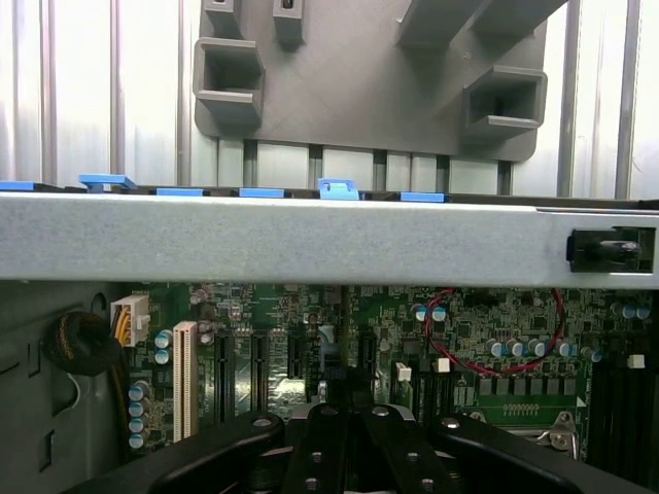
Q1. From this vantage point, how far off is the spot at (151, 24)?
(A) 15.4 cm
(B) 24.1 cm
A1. (B) 24.1 cm

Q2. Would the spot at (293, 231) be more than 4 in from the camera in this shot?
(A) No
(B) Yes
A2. (A) No

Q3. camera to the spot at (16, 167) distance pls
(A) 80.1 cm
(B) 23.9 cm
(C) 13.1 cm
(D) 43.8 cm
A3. (B) 23.9 cm

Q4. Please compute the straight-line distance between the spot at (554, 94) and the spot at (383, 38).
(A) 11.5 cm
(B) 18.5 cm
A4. (A) 11.5 cm

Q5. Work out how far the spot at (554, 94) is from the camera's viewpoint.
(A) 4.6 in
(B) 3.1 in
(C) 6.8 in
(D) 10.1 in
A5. (D) 10.1 in

